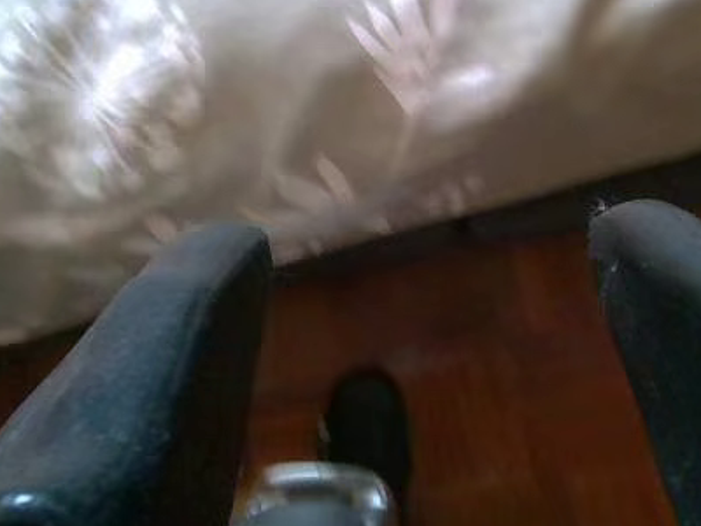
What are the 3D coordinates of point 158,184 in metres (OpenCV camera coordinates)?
(-0.077, -0.032, 0.292)

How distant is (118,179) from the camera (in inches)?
11.36

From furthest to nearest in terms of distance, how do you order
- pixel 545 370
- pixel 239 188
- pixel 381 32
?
pixel 545 370 → pixel 239 188 → pixel 381 32

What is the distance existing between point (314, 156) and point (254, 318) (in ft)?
0.659

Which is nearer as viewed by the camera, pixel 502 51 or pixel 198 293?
pixel 198 293

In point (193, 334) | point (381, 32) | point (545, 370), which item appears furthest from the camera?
point (545, 370)

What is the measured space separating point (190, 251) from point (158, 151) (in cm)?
20.8

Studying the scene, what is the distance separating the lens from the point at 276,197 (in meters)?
0.303

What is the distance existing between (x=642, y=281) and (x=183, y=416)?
0.053m

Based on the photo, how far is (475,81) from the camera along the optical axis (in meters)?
0.260

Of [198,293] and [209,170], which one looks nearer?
[198,293]

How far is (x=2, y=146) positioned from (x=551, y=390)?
0.546m

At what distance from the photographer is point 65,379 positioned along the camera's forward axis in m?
0.066

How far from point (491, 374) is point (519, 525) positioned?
0.484 ft

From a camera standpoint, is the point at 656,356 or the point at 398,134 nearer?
the point at 656,356

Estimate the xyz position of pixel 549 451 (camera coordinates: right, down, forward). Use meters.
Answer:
(0.194, 0.184, 0.684)

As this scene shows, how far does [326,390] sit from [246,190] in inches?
17.71

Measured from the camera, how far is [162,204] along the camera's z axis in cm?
29.9

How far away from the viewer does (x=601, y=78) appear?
25.9 cm

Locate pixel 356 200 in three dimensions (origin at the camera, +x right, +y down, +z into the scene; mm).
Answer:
(3, -28, 311)

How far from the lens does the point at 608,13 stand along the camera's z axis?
0.782ft

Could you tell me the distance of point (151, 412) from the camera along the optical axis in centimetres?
6.3

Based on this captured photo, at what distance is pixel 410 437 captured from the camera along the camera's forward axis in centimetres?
70.8
